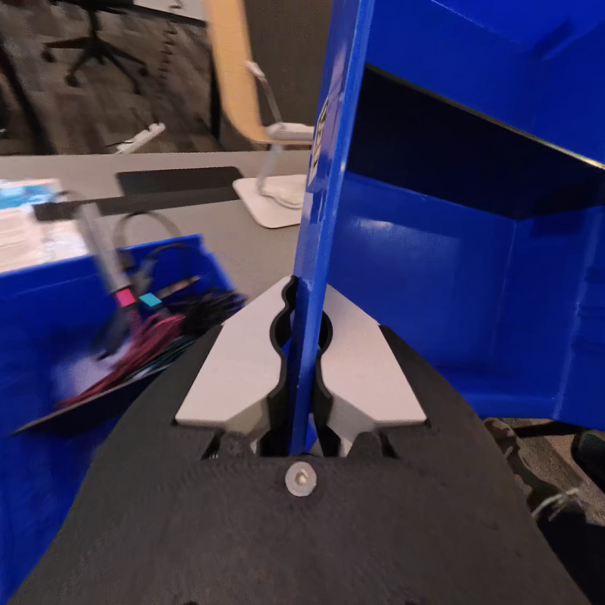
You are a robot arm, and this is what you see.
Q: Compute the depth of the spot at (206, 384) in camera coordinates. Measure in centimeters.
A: Around 7.2 centimeters.
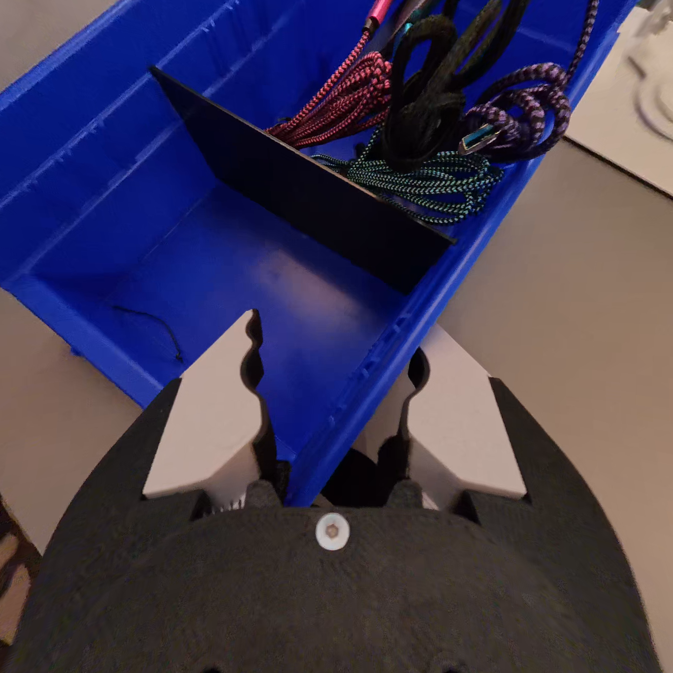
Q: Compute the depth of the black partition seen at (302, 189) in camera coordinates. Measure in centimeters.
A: Around 16.2 centimeters.
